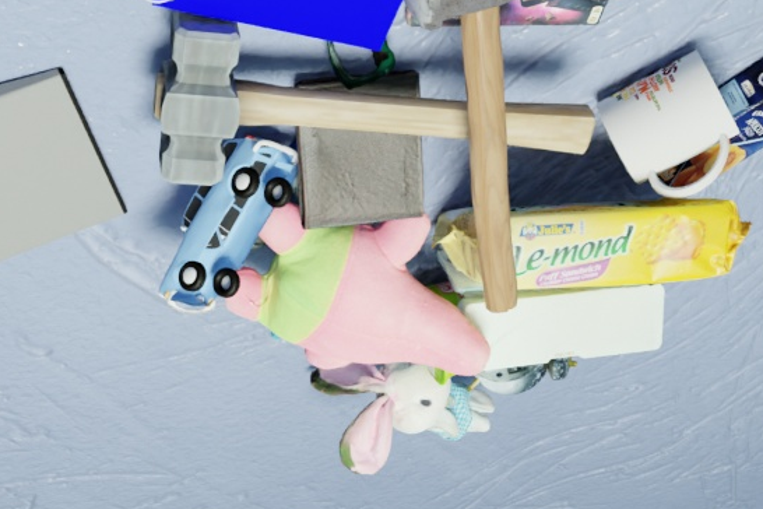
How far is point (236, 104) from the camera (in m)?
0.903
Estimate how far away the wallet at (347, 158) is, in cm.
98.7
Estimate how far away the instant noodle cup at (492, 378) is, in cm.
121.4
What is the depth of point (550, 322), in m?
1.134
